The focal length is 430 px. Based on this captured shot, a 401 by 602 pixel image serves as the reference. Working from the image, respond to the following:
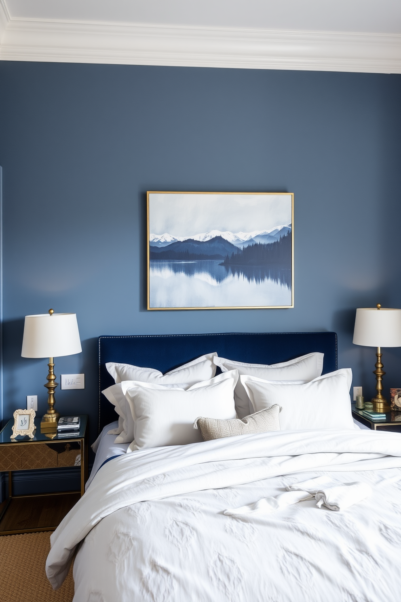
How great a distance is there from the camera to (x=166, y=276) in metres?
3.09

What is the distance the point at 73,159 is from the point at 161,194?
0.67 meters

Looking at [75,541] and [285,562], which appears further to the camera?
[75,541]

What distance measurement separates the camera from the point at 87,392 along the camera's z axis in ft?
10.1

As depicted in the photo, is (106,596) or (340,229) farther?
(340,229)

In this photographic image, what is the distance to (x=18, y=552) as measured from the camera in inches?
96.6

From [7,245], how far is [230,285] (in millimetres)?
1595

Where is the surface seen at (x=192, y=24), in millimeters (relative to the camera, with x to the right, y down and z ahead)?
(-54, -1890, 2932)

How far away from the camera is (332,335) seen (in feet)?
10.5

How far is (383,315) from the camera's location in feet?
9.73

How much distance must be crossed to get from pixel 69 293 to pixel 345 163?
228cm

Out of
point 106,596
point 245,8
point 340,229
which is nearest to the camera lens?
point 106,596

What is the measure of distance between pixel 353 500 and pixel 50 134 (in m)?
2.88

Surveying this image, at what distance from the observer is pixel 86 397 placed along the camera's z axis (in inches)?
121

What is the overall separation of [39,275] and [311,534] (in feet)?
7.75

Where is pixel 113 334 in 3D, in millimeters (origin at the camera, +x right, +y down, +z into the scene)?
(-625, 243, 3084)

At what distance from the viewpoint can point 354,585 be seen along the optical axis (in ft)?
4.25

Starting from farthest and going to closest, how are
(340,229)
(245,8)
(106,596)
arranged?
(340,229) → (245,8) → (106,596)

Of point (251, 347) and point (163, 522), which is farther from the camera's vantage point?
point (251, 347)

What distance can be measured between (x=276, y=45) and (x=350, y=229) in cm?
143

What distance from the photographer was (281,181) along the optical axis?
3.22m

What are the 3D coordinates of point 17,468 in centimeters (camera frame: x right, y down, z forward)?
(-112, 102, 261)

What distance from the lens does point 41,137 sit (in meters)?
3.00
